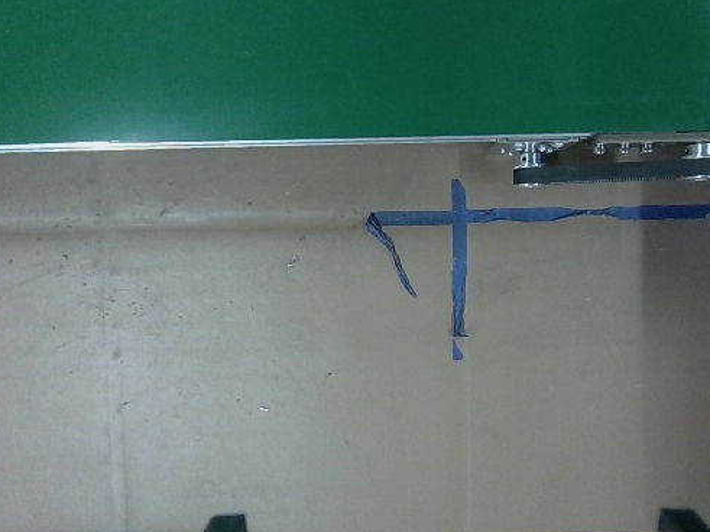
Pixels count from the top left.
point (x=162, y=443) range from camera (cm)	49.0
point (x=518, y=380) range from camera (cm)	47.2
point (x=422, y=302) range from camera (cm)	47.5
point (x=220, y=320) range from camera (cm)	48.4
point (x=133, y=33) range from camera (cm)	41.1
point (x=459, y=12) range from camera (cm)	39.7
